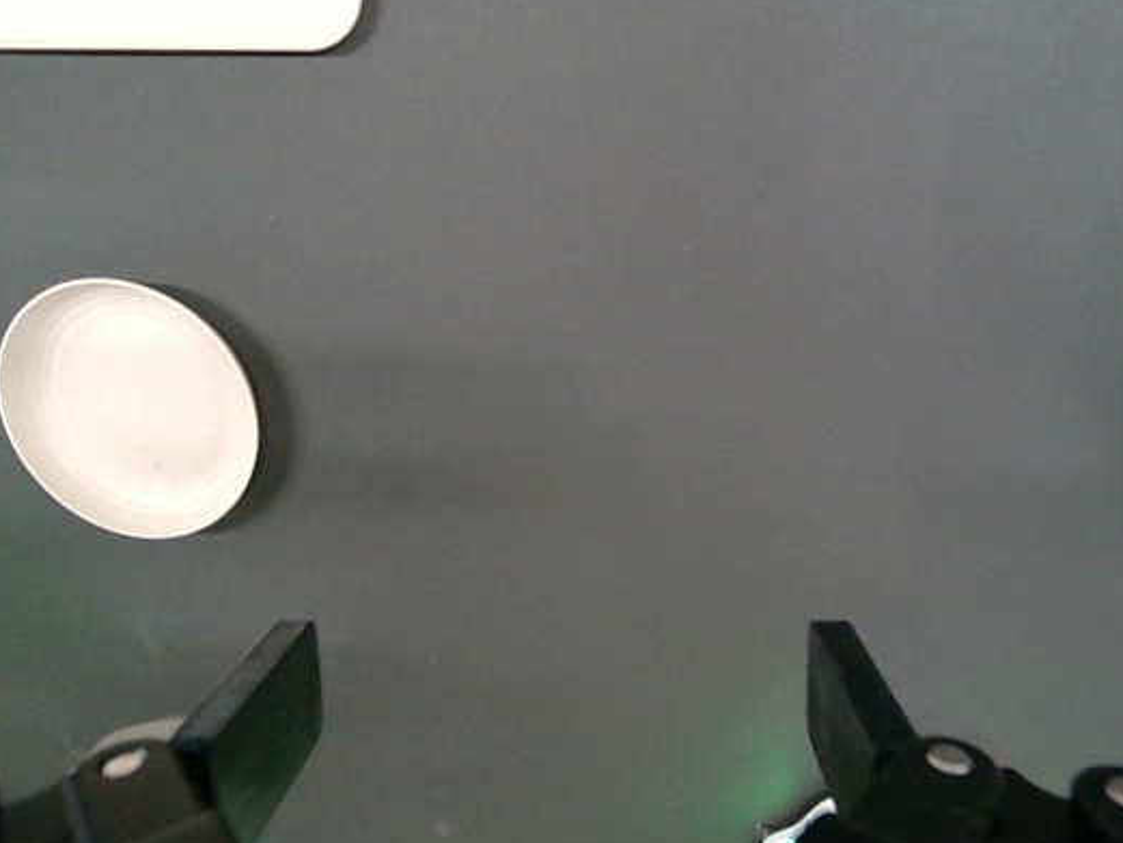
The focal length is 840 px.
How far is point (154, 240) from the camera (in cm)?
57.8
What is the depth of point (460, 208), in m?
0.550
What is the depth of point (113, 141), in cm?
56.1
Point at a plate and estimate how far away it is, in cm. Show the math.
Position in the image: (126, 397)
Edge pixels: (25, 306), (230, 510)
Size in pixels = √((230 - 25)² + (510 - 306)²) = 289 px
Actual size ≈ 20.0 cm
Depth = focal length × actual size / size in pixels = 840 × 20.0 / 289 = 58.1 cm
